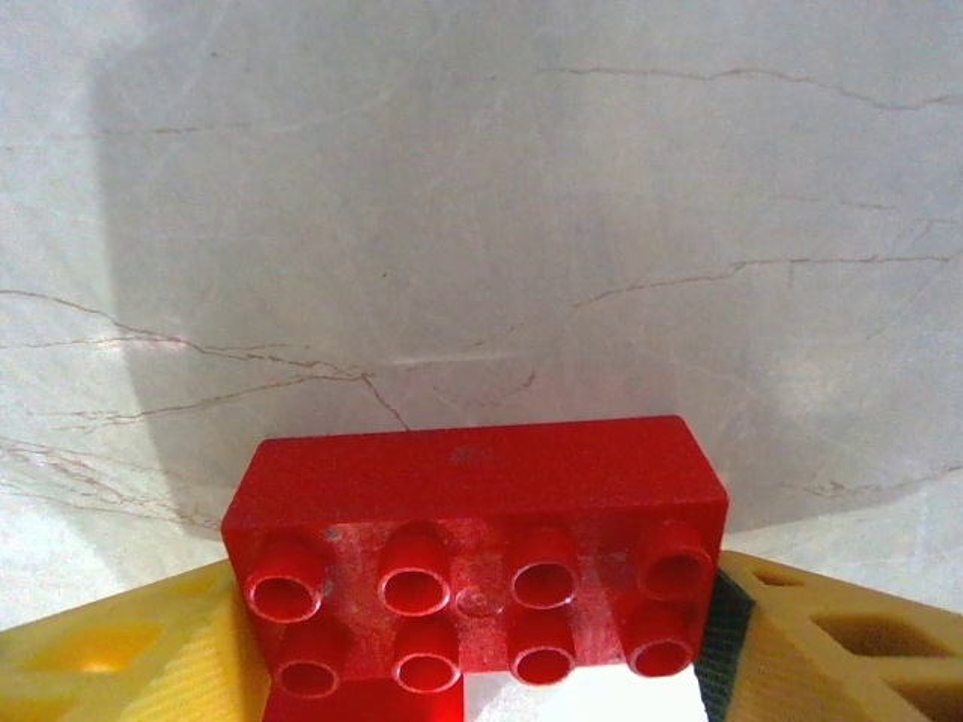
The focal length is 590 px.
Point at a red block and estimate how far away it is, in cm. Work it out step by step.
Location: (416, 557)
Edge pixels: (236, 573), (718, 544)
Size in the image = sqrt((718 - 236)^2 + (573 - 544)^2) = 483 px
Real size ≈ 6.3 cm
Distance from the camera = focal length * real size / size in the image = 590 * 6.3 / 483 = 7.7 cm
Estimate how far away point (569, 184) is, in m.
0.072
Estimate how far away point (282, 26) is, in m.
0.063
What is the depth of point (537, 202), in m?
0.073
